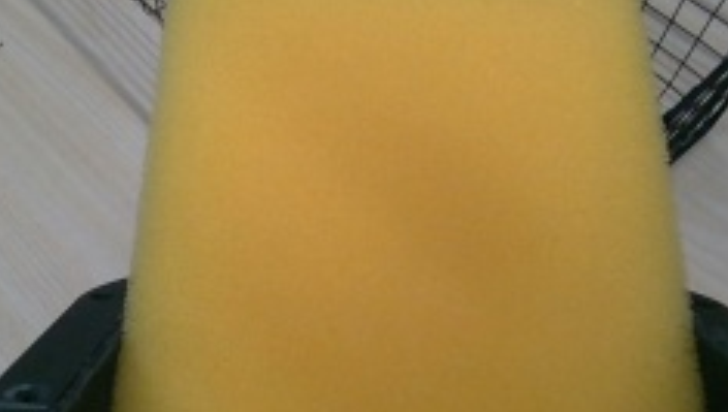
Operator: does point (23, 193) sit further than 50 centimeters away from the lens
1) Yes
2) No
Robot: 2
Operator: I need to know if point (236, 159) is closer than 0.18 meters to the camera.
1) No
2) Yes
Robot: 2
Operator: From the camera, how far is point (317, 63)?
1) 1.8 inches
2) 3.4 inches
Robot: 2
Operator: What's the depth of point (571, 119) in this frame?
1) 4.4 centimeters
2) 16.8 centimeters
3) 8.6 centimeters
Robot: 3
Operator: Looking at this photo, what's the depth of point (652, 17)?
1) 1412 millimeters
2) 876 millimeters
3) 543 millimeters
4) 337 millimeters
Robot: 4
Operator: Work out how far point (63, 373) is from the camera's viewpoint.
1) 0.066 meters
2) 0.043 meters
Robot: 1
